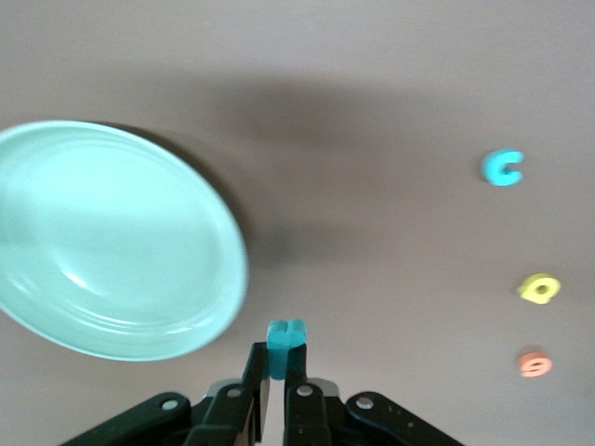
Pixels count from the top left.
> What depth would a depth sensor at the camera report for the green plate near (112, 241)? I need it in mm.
About 269 mm.
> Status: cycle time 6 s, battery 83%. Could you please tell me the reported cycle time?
6 s
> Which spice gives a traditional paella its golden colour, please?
Saffron
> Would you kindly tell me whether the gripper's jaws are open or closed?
The jaws are closed around a small object.
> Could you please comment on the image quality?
The image is a little soft and grainy, though the main shapes are still clear.
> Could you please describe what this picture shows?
A black gripper holds a small teal piece above a plain greyish surface, with a pale turquoise plate on the left and small blue, yellow and orange character-shaped pieces on the right.
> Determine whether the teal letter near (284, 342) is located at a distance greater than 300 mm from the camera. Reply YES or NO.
NO.
